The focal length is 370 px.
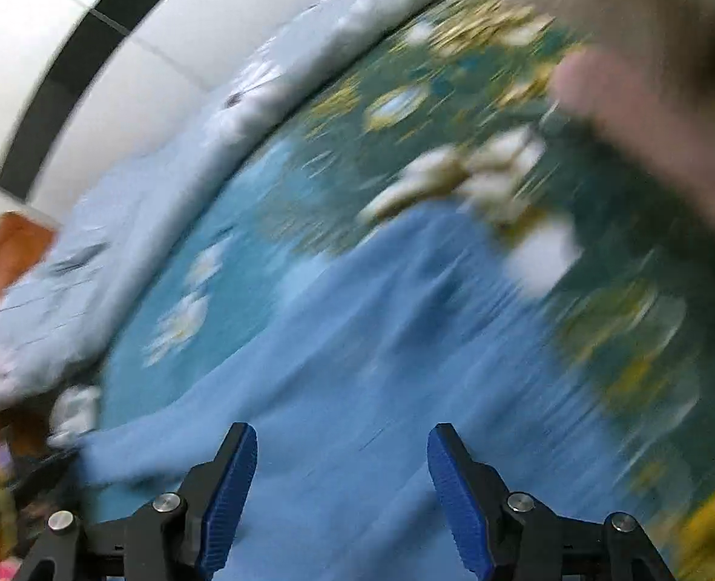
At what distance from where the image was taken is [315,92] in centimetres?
45.0

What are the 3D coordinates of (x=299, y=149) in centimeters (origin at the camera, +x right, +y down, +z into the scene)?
(-6.2, -15.9, 39.2)

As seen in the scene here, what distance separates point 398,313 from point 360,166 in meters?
0.15

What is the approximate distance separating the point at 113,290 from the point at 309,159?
0.52 m

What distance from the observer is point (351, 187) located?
0.29 m

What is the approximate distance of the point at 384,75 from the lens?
1.129 feet

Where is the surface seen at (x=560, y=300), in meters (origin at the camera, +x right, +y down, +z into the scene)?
(0.087, 0.002, 0.144)

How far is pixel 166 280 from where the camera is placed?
1.759ft

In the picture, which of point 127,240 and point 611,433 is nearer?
point 611,433

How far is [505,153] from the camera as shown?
0.20m

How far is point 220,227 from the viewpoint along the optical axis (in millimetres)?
458

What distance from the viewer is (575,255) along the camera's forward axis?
0.481 ft

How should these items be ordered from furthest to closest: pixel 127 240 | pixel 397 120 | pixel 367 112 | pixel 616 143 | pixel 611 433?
pixel 127 240, pixel 367 112, pixel 397 120, pixel 616 143, pixel 611 433

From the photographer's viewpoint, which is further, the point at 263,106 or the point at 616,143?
the point at 263,106

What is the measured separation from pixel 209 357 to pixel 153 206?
1.308 ft

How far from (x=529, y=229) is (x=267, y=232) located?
253mm

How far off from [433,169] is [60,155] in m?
1.97

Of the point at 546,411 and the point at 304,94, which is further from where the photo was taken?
the point at 304,94

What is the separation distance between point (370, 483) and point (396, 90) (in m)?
0.32

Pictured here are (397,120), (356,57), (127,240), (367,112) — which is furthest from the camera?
(127,240)

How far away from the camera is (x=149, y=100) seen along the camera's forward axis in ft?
4.50

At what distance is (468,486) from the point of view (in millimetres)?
80

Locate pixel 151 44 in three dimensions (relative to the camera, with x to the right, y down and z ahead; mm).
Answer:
(-878, -1137, 1198)
